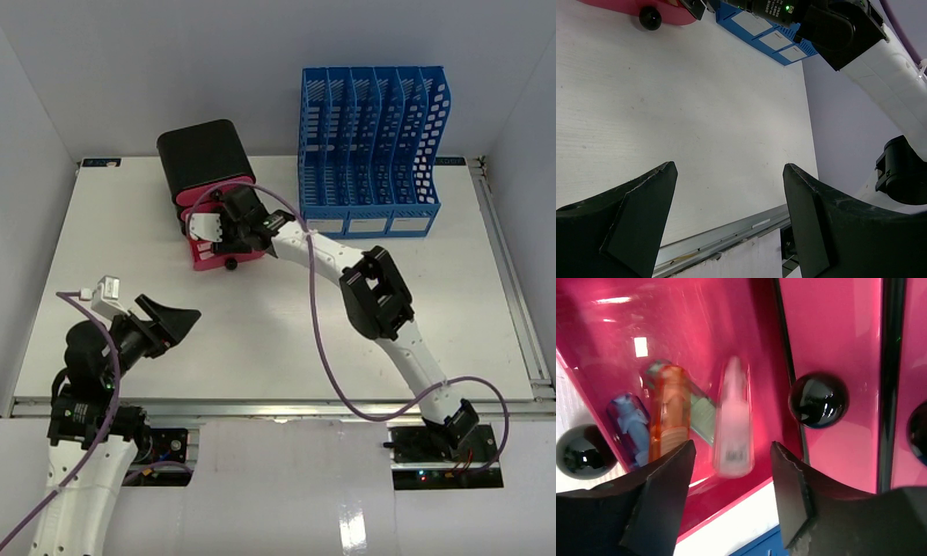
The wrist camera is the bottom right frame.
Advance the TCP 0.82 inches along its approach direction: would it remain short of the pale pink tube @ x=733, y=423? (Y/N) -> N
